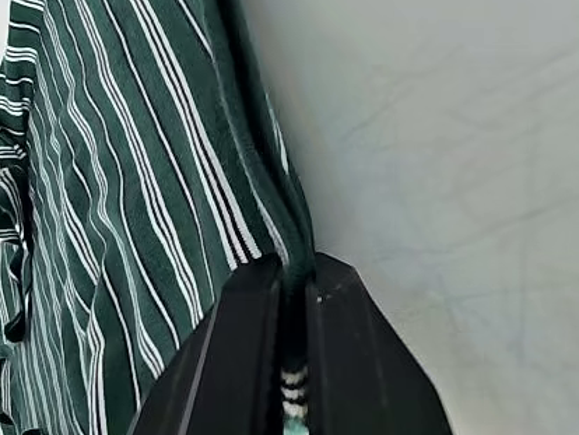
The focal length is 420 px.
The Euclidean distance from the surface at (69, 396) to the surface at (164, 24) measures 225 mm.
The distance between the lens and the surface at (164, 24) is 150 mm.
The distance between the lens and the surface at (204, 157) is 126 mm.
